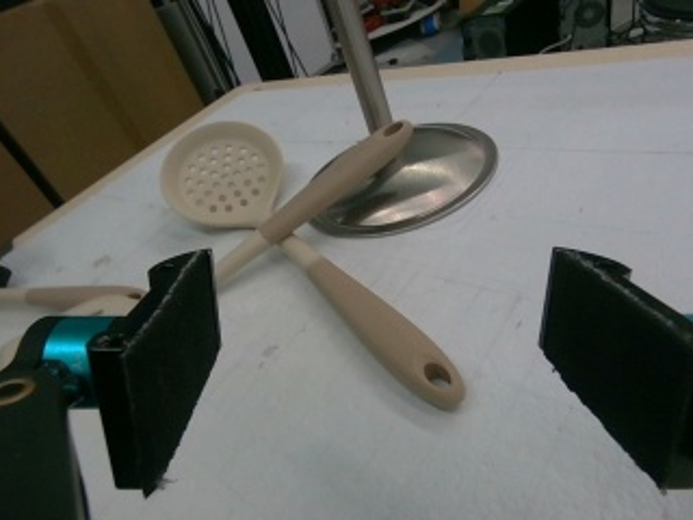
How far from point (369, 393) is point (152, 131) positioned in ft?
6.926

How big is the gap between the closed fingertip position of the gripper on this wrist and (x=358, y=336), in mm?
121

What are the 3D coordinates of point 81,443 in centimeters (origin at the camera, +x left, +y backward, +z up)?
(14.0, -24.3, -9.7)

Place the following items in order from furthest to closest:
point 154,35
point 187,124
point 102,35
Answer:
point 154,35
point 102,35
point 187,124

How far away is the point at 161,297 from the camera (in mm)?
77

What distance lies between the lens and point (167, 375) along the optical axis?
0.075 metres

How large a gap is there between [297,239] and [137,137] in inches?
77.63

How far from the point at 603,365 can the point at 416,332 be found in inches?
4.95

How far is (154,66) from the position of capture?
6.550 ft

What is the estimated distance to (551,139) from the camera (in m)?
0.321

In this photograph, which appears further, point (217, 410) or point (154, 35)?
point (154, 35)

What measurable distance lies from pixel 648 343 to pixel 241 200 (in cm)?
34.3

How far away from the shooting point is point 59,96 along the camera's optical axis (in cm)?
174.8

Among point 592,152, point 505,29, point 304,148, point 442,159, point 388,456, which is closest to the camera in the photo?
point 388,456

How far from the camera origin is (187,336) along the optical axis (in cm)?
8.3

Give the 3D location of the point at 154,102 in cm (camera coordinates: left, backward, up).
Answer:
(83.7, -201.9, 68.5)

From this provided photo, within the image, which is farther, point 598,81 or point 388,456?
point 598,81

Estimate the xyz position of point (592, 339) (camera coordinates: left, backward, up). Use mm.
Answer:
(-45, -88, -15)

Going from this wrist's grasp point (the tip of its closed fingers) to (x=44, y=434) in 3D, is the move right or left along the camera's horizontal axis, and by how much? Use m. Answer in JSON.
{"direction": "left", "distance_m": 0.039}

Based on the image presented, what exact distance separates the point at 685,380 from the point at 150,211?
464 millimetres

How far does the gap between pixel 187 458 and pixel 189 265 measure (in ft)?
0.532

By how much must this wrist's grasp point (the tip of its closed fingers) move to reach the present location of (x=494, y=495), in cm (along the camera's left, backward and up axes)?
(-4.6, -5.0, -7.4)

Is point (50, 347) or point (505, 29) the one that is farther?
point (505, 29)

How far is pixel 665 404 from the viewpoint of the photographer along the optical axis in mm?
71

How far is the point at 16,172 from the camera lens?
1.709 meters

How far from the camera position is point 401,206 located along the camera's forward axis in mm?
306

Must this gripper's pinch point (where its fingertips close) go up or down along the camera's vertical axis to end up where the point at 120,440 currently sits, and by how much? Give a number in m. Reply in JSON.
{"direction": "down", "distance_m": 0.020}
